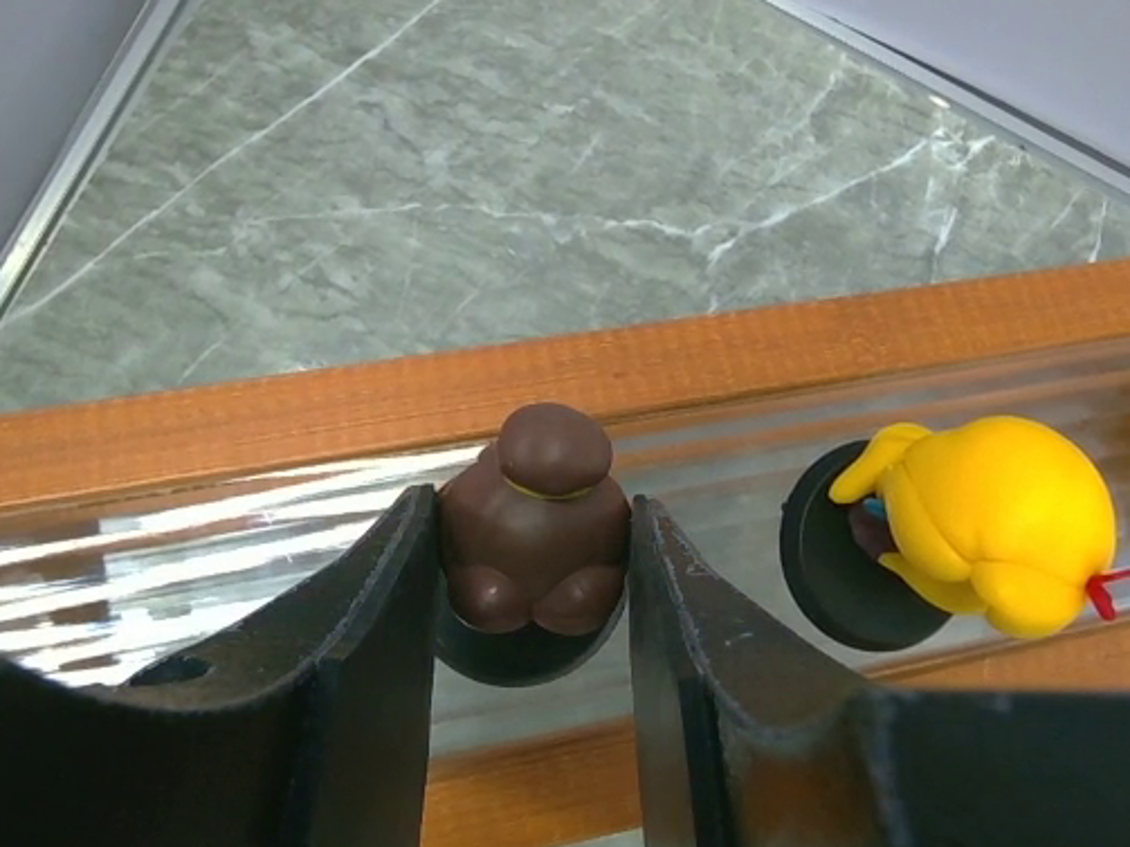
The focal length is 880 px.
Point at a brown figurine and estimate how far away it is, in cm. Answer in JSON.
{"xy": [533, 517], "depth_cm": 13.9}
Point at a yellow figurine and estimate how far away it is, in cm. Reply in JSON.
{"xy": [998, 511], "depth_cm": 14.1}
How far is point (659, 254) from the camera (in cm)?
50.5
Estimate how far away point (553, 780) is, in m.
0.179
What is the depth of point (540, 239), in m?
0.495
